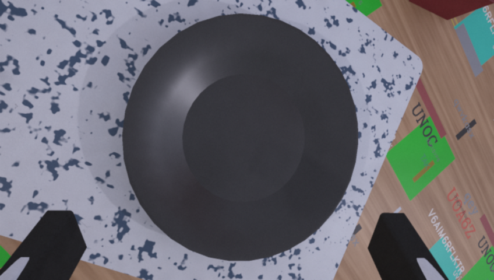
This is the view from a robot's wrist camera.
[request] The surface at (x=96, y=78) is on the left or the right of the end effector?
A) left
B) right
[reply] A
[request] I want to know the distance between the gripper fingertips and the plate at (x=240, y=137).
A) 10.0 inches
B) 4.7 inches
C) 1.0 inches
D) 2.2 inches
[reply] B
[request] Fingertips to the surface at (x=171, y=53): how far?
A) 5.0 inches
B) 2.4 inches
C) 21.2 inches
D) 10.3 inches
[reply] A
[request] The surface at (x=106, y=198) right of the gripper?
A) Yes
B) No
[reply] B
[request] How far above or below the gripper's pointing line does the surface at (x=96, y=78) sit in the in-hand camera?
[reply] 0.8 inches up.
[request] How far does the arm still need to advance before the fingertips are even with the surface at (x=106, y=198)?
A) 5.1 inches
B) 8.6 inches
C) 3.0 inches
D) 14.6 inches
[reply] C
[request] How far ahead of the fingertips is the surface at (x=96, y=78), measured along the gripper's pointing direction?
A) 4.5 inches
B) 9.1 inches
[reply] A
